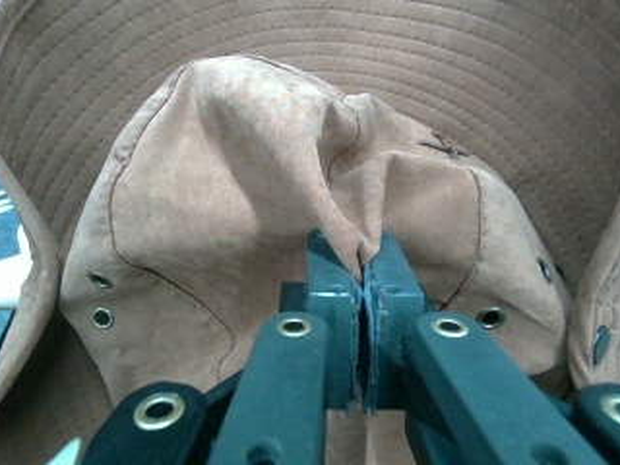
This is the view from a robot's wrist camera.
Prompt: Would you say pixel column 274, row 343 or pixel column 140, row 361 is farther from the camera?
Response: pixel column 140, row 361

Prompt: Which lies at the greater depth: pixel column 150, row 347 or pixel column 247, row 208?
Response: pixel column 150, row 347

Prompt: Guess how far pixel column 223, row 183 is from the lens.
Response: approx. 11 cm

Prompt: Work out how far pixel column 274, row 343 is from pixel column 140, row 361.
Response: approx. 9 cm

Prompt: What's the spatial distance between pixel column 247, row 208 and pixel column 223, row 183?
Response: approx. 1 cm

